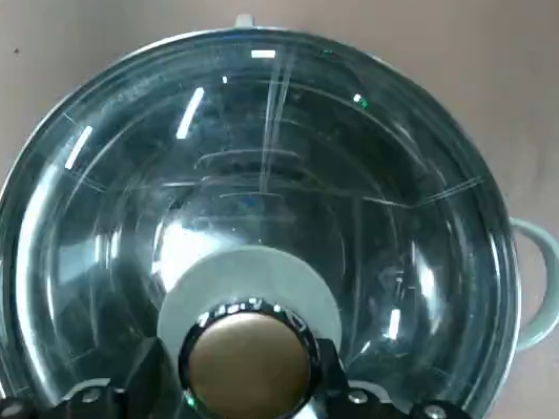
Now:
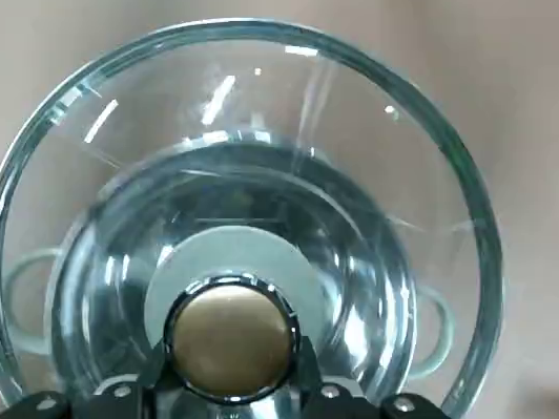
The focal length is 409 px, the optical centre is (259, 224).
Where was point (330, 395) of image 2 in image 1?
on the gripper
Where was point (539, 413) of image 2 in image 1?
out of view
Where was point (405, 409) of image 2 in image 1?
on the gripper
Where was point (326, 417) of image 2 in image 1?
on the gripper
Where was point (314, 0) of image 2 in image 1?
out of view
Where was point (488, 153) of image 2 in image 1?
out of view
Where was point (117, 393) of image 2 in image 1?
on the gripper
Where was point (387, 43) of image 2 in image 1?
out of view
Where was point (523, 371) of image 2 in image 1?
out of view
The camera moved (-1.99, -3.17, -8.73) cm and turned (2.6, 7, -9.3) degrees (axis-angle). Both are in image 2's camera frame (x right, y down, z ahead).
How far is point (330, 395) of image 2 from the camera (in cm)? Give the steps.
Same point in image 1: it moves with the camera, so can't triangulate
Estimated depth ≈ 10.5 cm
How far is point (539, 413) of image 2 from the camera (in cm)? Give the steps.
Same point in image 1: out of view, so can't triangulate
Estimated depth ≈ 44.7 cm
